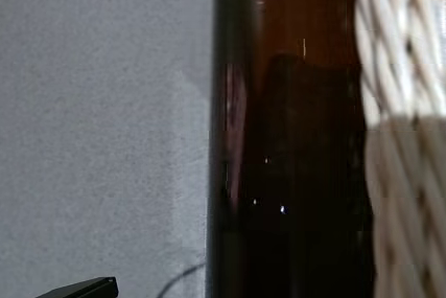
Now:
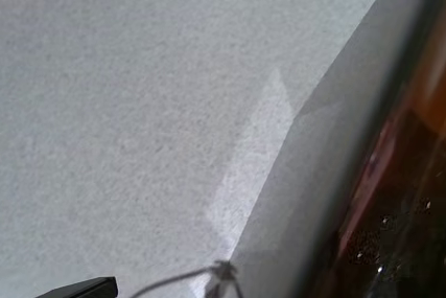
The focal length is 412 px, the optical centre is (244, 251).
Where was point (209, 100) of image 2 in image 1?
[127, 133]
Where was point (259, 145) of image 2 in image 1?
[193, 153]
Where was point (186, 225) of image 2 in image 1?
[158, 262]
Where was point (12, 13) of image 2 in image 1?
out of view
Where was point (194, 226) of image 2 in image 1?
[166, 259]
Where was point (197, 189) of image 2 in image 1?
[154, 223]
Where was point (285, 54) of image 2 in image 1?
[179, 53]
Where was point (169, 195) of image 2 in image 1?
[130, 240]
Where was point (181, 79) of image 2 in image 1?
[92, 125]
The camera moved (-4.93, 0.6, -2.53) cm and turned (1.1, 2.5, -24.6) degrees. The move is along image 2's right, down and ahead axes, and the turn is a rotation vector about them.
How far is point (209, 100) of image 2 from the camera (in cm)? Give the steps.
In image 1: (127, 133)
Lens distortion: small
With the camera's turn undone = (127, 133) rotated by (-1.1, -2.5, 24.6) degrees = (167, 98)
Parallax in x = 167 − 209 = -42 px
Pixels from centre = 167 − 244 = -77 px
Depth = (focal length × move right − pixels from centre × move ahead) ÷ parallax = (412 × (-4.93) − (-77) × (-2.53)) ÷ (-42) = (-2031.16 − 194.81) ÷ (-42) = -2225.97 ÷ (-42) = 53.0 cm
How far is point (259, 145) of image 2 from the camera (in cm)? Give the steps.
In image 1: (193, 153)
Lens distortion: small
With the camera's turn undone = (193, 153) rotated by (-1.1, -2.5, 24.6) degrees = (219, 145)
Parallax in x = 219 − 259 = -40 px
Pixels from centre = 219 − 244 = -25 px
Depth = (focal length × move right − pixels from centre × move ahead) ÷ parallax = (412 × (-4.93) − (-25) × (-2.53)) ÷ (-40) = (-2031.16 − 63.25) ÷ (-40) = -2094.41 ÷ (-40) = 52.4 cm
